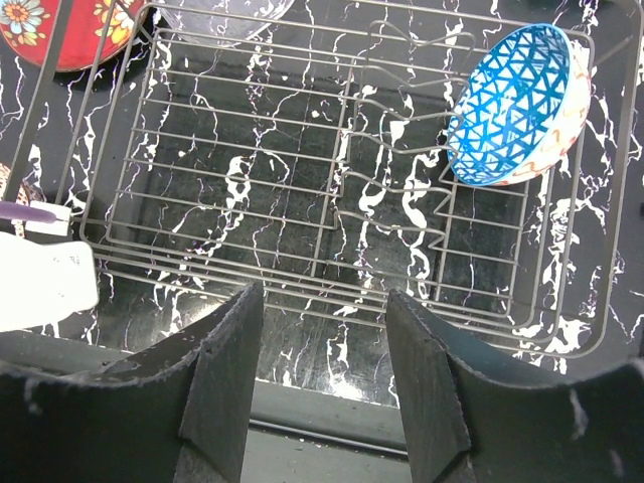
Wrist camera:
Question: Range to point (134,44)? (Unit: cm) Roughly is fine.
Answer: Maybe 40 cm.

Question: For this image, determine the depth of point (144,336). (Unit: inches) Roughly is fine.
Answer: I'd estimate 14 in.

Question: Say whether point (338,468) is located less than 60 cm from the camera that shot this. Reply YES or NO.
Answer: YES

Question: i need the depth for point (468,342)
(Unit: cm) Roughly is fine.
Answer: Its depth is about 9 cm.

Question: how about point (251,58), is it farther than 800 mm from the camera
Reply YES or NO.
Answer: NO

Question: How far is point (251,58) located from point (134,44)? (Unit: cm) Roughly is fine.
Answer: approx 12 cm

